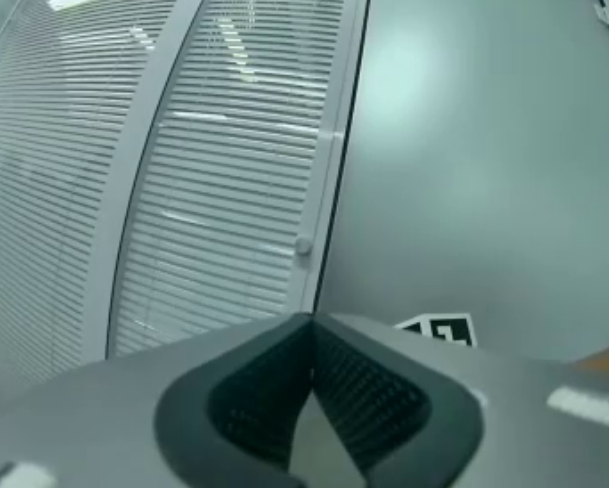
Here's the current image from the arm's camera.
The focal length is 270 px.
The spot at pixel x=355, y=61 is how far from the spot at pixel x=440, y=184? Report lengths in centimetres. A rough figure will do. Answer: 31 cm.
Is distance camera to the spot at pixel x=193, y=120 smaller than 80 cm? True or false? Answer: True.
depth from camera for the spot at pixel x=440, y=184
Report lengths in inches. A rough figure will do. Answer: 18 in.
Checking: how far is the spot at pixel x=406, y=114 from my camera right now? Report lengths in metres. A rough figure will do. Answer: 0.47 m.
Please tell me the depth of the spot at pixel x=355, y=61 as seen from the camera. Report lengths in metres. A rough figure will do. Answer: 0.47 m.
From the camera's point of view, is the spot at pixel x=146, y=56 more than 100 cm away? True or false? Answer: False.
